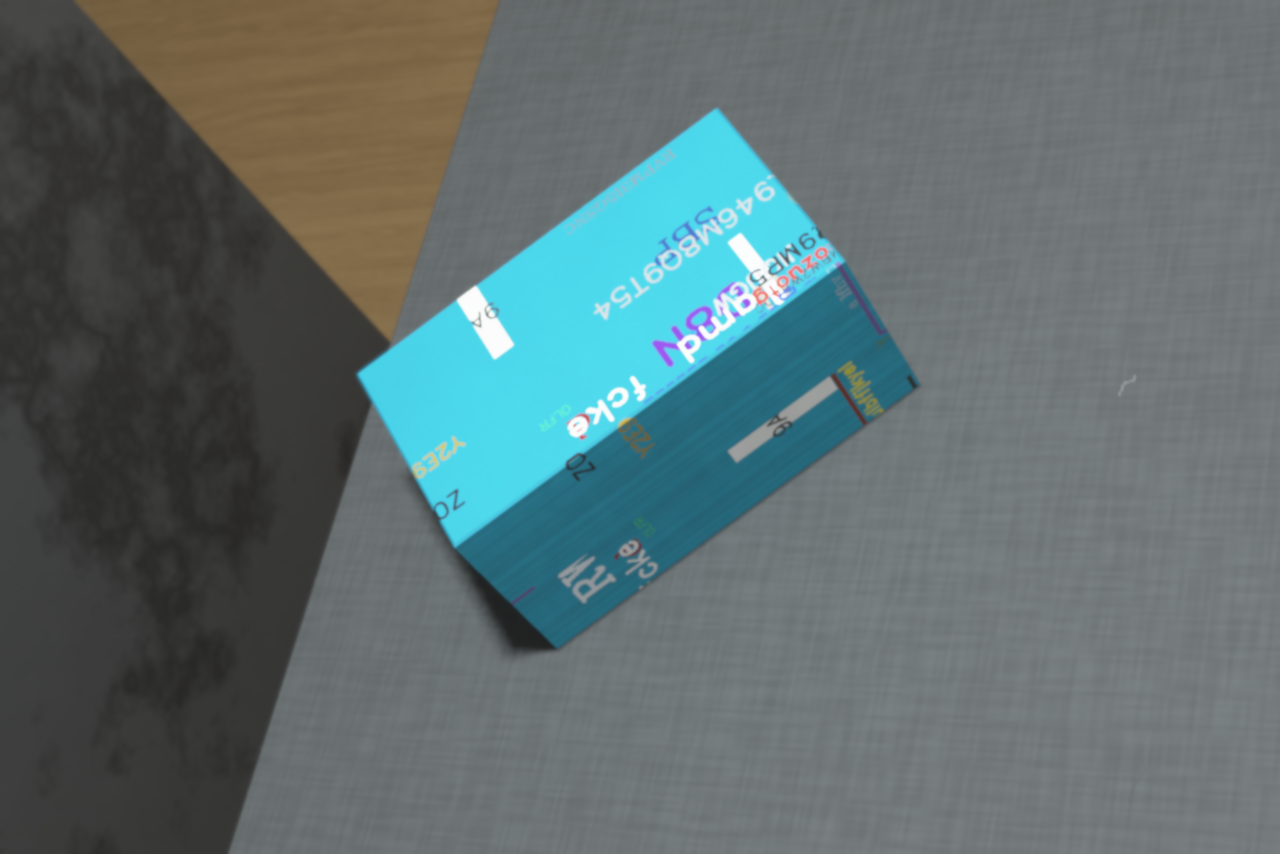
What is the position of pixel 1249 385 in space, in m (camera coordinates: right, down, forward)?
(0.169, -0.011, 0.629)

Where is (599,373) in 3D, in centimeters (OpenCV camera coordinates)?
(-1.1, -1.5, 64.1)

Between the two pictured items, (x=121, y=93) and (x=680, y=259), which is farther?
(x=121, y=93)

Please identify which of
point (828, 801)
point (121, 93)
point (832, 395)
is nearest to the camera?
point (828, 801)

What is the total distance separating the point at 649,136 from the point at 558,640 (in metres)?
0.192

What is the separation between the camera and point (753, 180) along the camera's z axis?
2.146 feet

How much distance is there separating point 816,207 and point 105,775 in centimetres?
50.5

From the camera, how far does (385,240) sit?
80.02 inches

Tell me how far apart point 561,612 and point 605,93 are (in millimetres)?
213

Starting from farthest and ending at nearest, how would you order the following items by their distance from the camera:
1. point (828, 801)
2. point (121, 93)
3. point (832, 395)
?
point (121, 93)
point (832, 395)
point (828, 801)

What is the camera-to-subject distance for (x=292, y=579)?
1.189m

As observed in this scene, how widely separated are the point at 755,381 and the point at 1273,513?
0.476ft

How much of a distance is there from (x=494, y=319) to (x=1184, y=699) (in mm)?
225

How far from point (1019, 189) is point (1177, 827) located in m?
0.215

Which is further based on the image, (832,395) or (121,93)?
(121,93)

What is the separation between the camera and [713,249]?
2.123 feet

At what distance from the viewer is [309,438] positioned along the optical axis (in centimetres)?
120.4

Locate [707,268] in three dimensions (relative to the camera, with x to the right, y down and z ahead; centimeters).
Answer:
(1.9, -4.5, 64.4)

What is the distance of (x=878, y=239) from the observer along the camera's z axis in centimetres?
71.1

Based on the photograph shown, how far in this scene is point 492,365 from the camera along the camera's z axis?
660 mm

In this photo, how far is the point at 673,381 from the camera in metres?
0.628

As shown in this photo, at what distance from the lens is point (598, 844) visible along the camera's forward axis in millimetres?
641
